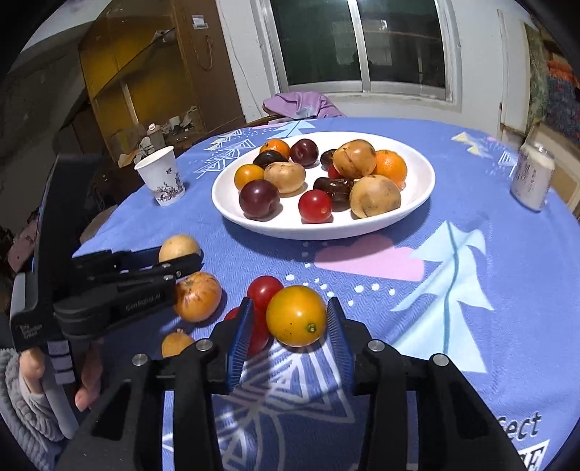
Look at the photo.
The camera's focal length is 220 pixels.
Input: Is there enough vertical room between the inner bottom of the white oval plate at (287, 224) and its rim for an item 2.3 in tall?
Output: no
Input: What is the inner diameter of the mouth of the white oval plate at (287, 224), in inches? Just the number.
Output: 9.7
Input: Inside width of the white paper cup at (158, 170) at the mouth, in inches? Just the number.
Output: 2.5
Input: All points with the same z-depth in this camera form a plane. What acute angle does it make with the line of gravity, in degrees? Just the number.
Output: 40
